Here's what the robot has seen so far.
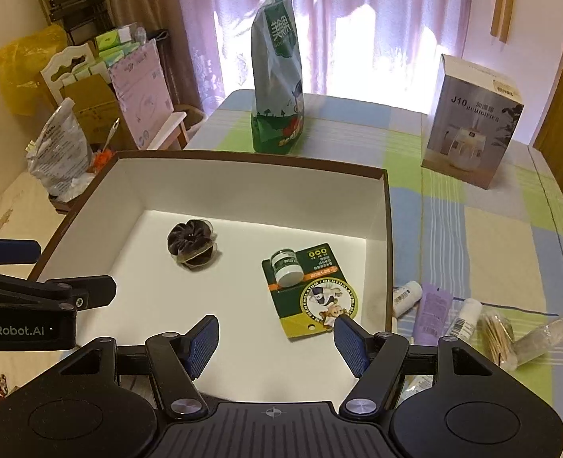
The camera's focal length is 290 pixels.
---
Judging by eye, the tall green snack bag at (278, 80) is forty centimetres from the camera.
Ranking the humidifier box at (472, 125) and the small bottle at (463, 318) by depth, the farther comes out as the humidifier box.
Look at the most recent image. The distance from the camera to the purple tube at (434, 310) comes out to thirty centimetres.
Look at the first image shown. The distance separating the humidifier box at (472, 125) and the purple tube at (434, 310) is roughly twenty-nine centimetres.
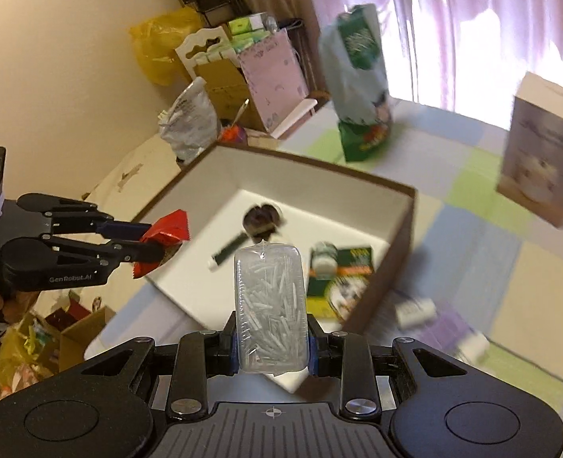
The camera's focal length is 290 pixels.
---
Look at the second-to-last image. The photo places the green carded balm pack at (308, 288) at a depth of thirty-four centimetres.
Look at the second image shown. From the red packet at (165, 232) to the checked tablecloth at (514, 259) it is forty-three centimetres.
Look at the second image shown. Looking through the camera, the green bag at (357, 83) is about forty-two centimetres away.
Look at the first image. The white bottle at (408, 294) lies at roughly thirty-one centimetres from the camera.
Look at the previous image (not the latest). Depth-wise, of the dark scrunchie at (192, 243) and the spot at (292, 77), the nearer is the dark scrunchie at (192, 243).
